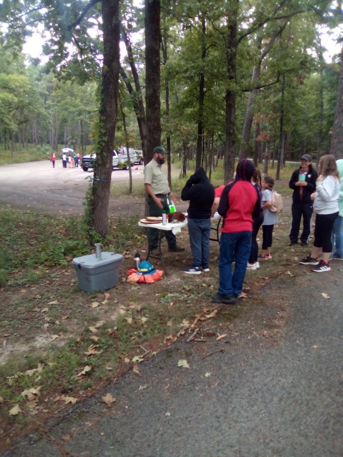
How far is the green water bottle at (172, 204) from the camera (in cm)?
595.3
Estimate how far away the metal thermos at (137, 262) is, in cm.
575.0
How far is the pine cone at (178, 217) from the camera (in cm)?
589.1
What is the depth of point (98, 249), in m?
5.016
